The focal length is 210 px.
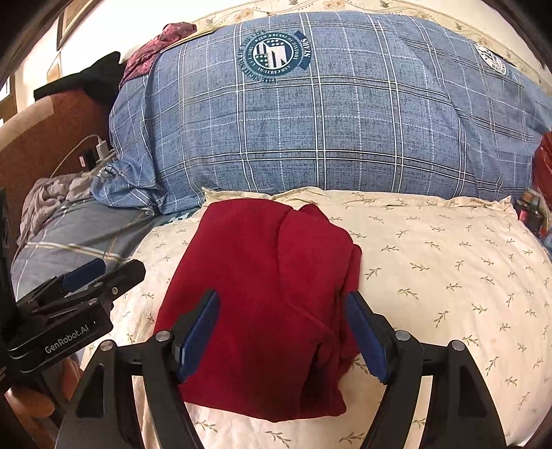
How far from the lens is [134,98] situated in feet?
1.238

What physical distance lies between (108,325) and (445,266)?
1.143 feet

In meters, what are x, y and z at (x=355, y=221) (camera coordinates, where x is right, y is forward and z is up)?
(0.122, 0.331, 0.024)

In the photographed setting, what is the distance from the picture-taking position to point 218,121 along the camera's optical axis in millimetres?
393

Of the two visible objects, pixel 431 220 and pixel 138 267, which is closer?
pixel 138 267

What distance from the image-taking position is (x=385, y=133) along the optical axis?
335 millimetres

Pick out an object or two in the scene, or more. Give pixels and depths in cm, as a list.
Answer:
- cream pillow [431, 263]: 23.3 cm

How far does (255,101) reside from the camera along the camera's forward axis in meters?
0.363

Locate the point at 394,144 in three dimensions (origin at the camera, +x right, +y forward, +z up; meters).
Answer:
(0.218, 0.338, 0.174)

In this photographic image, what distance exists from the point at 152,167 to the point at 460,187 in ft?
2.331

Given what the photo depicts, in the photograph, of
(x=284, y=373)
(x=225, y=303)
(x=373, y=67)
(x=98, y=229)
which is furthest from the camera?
(x=98, y=229)

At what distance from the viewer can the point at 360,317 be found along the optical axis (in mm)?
88

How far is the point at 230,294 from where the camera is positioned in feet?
0.597

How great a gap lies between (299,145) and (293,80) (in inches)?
5.48

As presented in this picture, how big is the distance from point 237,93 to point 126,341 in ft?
1.559

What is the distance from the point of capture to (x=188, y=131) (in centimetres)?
40.1

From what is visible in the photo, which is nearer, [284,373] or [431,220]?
[284,373]

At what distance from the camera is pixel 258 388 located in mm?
125
